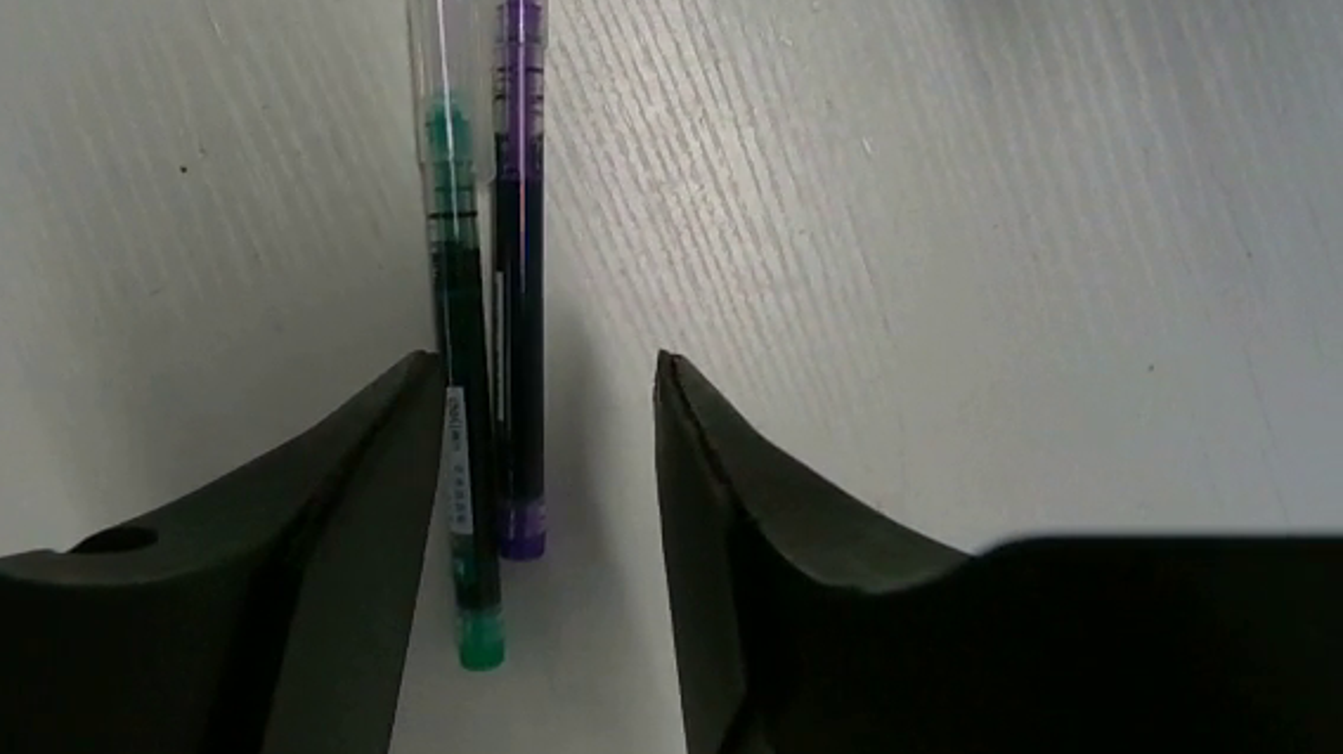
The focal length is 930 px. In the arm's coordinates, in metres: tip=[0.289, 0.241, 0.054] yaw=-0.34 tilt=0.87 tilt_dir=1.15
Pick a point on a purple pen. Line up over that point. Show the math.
Purple pen: pixel (516, 213)
Where the gripper would land: (539, 352)
Error right in the image ~ -0.005 m
Error up in the image ~ 0.028 m
Image right, in the arm's axes = (cos(yaw), sin(yaw)) = (cos(-0.34), sin(-0.34)) = (0.943, -0.333)
Image up, in the arm's axes = (-sin(yaw), cos(yaw)) = (0.333, 0.943)
Move = error right * image right + error up * image up = -0.005 * (0.943, -0.333) + 0.028 * (0.333, 0.943) = (0.005, 0.028) m
Goal = tip + move = (0.289, 0.241) + (0.005, 0.028) = (0.294, 0.269) m
Length of the move = sqrt(0.005**2 + 0.028**2) = 0.028 m
Lined up already (within 0.02 m)? 0.028 >= 0.02, so no
